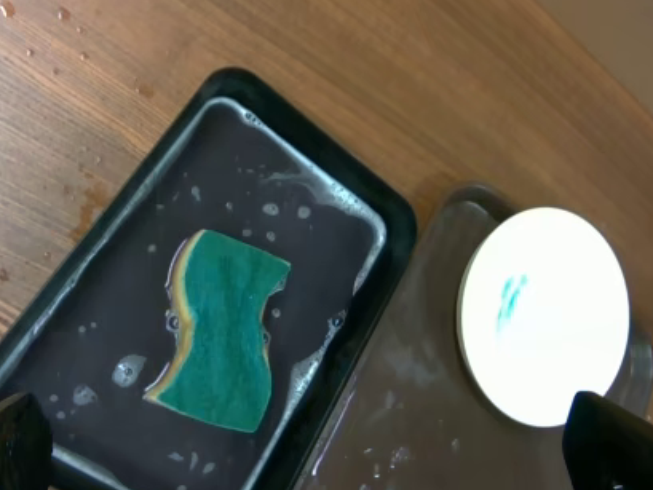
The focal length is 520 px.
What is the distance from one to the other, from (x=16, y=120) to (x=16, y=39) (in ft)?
0.179

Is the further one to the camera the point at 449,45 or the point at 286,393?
the point at 449,45

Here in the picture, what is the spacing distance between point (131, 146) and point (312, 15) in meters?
0.188

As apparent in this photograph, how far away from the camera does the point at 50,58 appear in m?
0.327

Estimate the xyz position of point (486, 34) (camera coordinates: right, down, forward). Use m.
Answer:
(0.156, -0.206, 0.507)

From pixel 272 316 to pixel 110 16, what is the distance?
9.32 inches

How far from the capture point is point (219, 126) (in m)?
0.368

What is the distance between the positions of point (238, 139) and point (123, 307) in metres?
0.142

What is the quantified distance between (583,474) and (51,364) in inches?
11.77

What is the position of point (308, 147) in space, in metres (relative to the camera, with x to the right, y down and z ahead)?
(-0.014, -0.074, 0.394)

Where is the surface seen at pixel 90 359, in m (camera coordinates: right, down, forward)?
(-0.145, 0.070, 0.312)

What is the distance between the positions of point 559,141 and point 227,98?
0.346m

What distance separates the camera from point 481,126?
0.487 m

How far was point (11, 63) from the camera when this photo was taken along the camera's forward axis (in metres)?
0.317

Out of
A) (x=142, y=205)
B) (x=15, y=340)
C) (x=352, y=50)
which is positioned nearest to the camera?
(x=15, y=340)

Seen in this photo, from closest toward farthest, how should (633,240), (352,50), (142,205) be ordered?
(142,205)
(352,50)
(633,240)

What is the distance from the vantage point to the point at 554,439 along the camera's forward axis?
1.542 feet

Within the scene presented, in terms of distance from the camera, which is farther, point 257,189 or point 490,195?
point 490,195

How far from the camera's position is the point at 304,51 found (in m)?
0.413

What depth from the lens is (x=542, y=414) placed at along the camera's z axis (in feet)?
1.496

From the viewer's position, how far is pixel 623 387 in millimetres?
517

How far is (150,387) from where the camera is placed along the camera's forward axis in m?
0.326

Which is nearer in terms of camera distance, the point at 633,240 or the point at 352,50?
the point at 352,50
